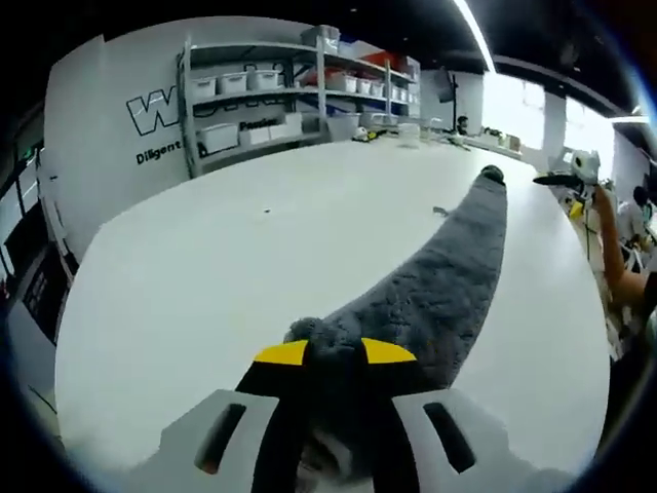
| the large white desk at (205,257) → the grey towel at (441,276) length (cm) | 29 |
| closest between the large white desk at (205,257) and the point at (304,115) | large white desk at (205,257) |
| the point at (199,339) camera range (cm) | 16 |
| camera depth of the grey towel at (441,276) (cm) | 18 |
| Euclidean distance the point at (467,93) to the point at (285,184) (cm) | 611 |
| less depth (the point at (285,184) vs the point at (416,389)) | point at (416,389) |
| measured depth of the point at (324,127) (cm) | 225 |
